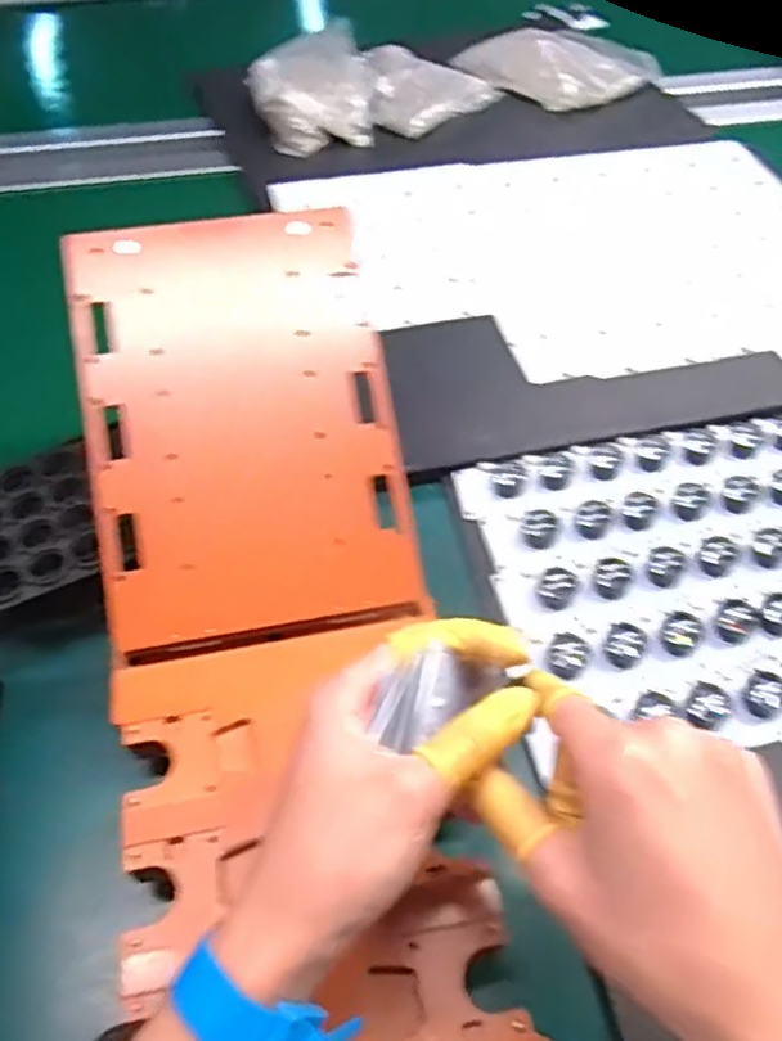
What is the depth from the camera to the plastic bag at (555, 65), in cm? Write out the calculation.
Edge pixels: (461, 51), (659, 84)
Physical size parallel to the image plane ≈ 22.9 cm
Size in the image = √((659 − 461)² + (84 − 51)²) = 201 px
Focal length ≈ 800 px
Distance from the camera = focal length × physical size ÷ size in the image = 800 × 22.9 ÷ 201 = 91.1 cm
